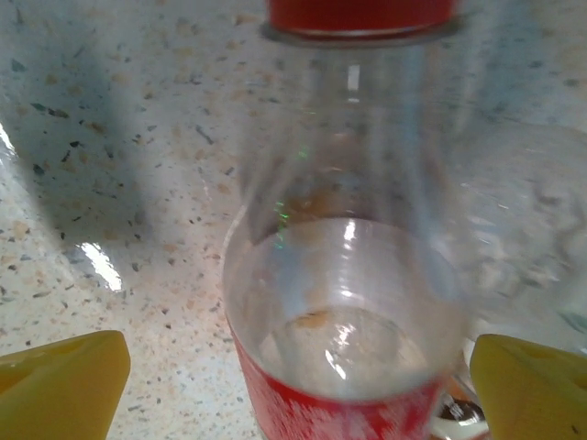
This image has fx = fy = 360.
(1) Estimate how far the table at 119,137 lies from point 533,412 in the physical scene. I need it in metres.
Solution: 0.108 meters
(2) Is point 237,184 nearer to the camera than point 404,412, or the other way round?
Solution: point 404,412
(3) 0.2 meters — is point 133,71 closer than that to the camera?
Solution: yes
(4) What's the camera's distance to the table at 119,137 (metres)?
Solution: 0.087 meters
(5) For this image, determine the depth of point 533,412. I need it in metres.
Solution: 0.069 meters
